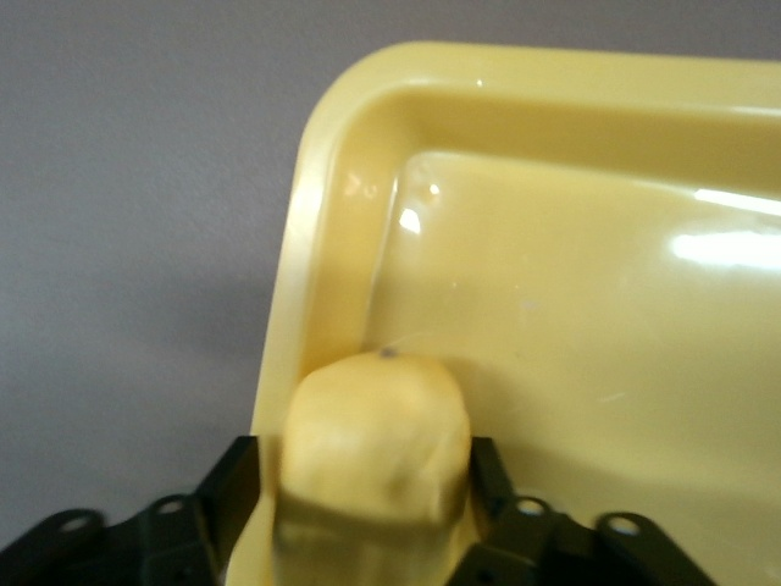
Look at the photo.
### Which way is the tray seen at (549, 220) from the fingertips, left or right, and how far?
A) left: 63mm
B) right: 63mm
B

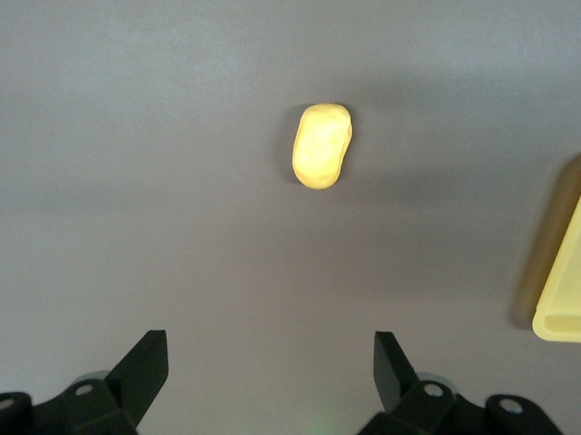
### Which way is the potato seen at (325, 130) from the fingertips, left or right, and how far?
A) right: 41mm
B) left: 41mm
A

